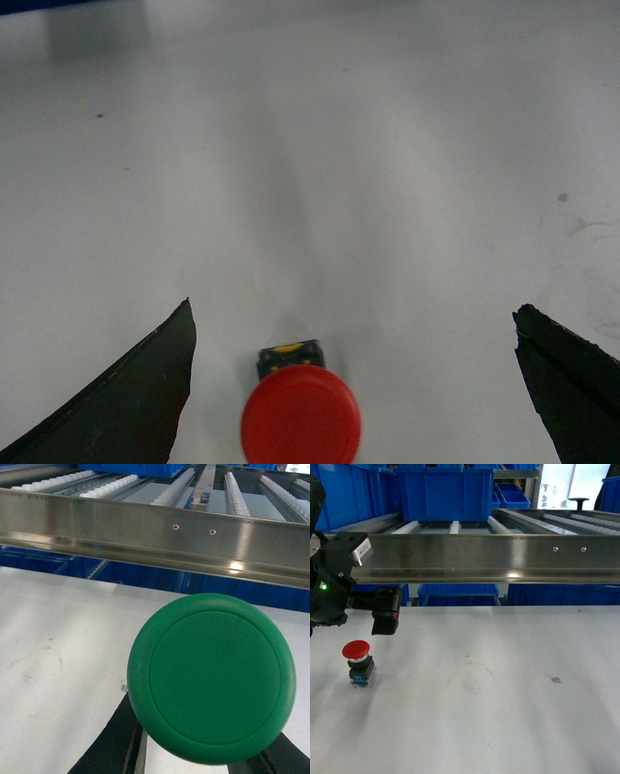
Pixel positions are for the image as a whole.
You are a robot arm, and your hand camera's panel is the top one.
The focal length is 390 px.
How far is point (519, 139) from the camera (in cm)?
21.9
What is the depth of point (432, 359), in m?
0.196
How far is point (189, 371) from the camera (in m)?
0.096
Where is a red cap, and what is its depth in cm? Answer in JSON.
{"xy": [302, 417], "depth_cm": 11.9}
